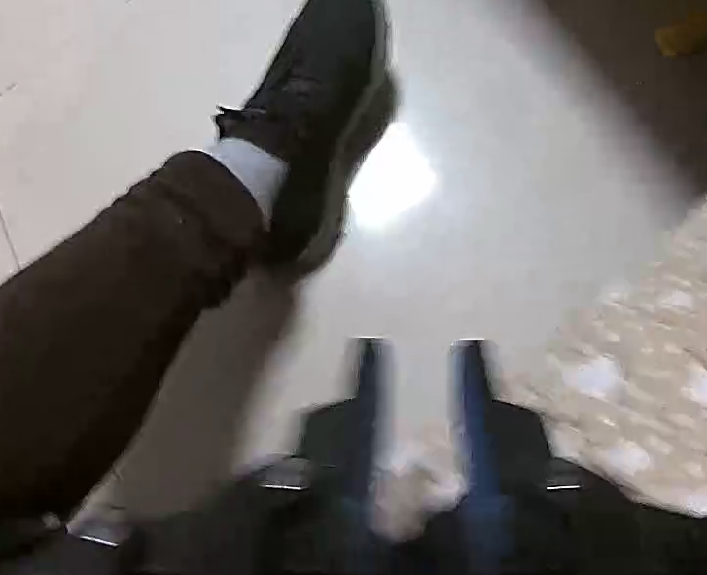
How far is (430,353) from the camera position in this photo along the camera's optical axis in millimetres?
483

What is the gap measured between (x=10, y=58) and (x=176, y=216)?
423 millimetres

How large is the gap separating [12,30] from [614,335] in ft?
2.340

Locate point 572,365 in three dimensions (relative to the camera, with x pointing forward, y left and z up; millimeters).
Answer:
(180, -68, -26)

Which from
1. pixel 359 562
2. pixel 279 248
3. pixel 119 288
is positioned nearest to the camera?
pixel 359 562

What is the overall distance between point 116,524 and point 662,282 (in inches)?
6.96

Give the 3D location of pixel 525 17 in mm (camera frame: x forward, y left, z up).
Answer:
(506, -161, 252)

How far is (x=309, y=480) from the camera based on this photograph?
81mm

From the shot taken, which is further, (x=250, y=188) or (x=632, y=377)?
(x=250, y=188)

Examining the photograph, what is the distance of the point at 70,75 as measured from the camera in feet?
1.850

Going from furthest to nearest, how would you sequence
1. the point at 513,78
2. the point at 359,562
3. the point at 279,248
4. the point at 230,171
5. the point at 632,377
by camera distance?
the point at 513,78 → the point at 279,248 → the point at 230,171 → the point at 632,377 → the point at 359,562

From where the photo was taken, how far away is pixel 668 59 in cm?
47.9

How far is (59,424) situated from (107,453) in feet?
0.118

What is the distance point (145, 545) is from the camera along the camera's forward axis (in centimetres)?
7.1

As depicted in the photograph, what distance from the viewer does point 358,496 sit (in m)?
0.078

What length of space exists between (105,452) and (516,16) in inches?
19.55

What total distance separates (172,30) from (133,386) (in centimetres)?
39.8

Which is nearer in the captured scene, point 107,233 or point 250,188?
point 107,233

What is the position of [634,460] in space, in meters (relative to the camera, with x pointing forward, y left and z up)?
(0.148, -0.076, -0.050)

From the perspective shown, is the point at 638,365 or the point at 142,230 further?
the point at 142,230

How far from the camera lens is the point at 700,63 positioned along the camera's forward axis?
0.474 meters

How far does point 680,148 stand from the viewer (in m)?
0.469

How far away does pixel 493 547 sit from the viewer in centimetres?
7.0
